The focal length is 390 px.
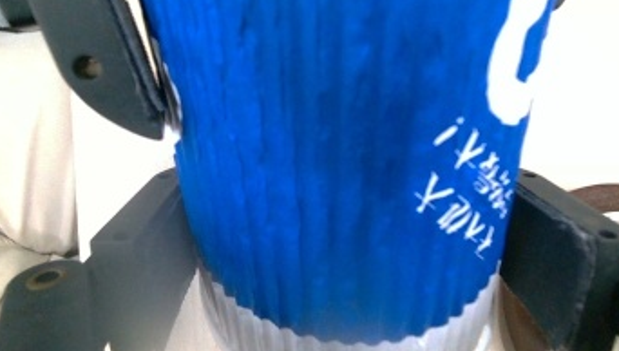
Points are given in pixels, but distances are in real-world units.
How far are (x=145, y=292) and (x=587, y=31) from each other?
0.248m

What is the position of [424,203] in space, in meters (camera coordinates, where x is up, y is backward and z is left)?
(-0.004, -0.056, -0.016)

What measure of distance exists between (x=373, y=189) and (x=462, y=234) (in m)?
0.018

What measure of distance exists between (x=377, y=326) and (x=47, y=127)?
0.989 feet

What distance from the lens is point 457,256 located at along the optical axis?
0.209 feet

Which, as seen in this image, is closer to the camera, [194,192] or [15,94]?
[194,192]

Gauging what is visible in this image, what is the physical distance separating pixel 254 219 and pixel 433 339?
4.0cm

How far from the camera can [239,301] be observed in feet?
0.235

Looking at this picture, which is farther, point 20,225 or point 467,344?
point 20,225

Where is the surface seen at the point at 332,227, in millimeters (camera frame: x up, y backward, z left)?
(-7, -57, -3)

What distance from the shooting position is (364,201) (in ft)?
0.179

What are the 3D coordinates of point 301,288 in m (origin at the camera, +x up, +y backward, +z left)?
(-0.018, -0.064, 0.001)

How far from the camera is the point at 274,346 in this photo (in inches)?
2.87

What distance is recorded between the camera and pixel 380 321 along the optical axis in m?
0.066

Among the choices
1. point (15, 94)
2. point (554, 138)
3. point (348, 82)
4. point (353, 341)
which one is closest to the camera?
point (348, 82)

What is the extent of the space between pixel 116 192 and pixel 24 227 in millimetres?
154

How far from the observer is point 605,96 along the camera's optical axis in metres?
0.201

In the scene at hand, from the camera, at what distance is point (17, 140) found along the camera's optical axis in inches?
10.84

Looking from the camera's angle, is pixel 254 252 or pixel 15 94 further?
pixel 15 94

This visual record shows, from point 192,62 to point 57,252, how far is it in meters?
0.327

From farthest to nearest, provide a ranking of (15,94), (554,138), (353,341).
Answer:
(15,94) > (554,138) > (353,341)

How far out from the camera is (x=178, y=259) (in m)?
0.080

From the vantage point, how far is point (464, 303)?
7.1 centimetres
